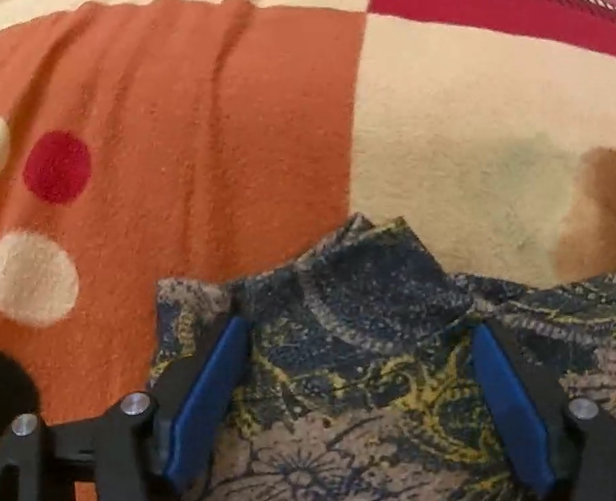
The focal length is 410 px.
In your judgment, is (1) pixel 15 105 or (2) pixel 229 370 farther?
(1) pixel 15 105

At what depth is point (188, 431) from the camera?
0.246 ft

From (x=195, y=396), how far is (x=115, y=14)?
0.171 m

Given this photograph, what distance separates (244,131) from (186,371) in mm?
78

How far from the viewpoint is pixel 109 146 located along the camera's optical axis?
0.129m

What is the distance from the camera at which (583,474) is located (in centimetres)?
5.1

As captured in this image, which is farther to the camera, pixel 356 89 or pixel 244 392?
pixel 356 89

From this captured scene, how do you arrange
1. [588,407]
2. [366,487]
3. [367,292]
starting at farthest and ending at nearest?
[367,292] > [366,487] > [588,407]

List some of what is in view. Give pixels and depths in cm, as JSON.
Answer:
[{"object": "small dark patterned garment", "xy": [369, 384], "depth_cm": 10.1}]

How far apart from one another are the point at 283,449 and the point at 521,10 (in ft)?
0.737

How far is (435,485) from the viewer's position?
0.086 m

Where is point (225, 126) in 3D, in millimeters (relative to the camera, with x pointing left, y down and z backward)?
(28, -40, -129)

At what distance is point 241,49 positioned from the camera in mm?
139

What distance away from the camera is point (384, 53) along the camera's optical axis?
0.137 meters

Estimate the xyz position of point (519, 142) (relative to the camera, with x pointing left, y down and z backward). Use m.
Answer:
(-0.071, -0.036, -0.122)

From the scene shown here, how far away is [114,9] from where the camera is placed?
0.156 m

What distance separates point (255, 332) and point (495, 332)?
0.211 ft

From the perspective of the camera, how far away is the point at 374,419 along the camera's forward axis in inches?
3.76
